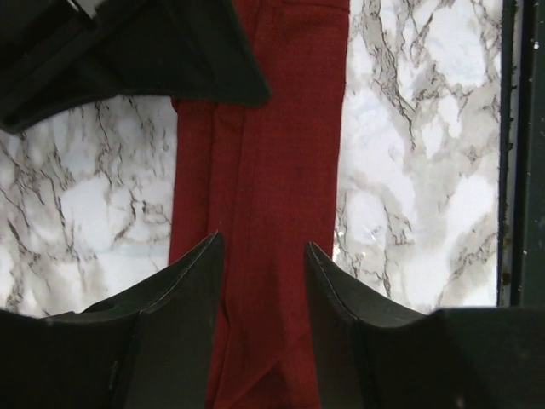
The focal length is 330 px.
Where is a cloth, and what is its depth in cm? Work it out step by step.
Position in the image: (256, 170)
Opposite edges: (174, 197), (335, 208)
Size in pixels = √((335 − 174)² + (208 − 197)²) = 161 px
Actual size ≈ 9.4 cm
Depth = focal length × actual size ÷ size in pixels = 330 × 9.4 ÷ 161 = 19.3 cm
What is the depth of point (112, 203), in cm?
19.4
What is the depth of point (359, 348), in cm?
4.8
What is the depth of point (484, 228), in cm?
22.1
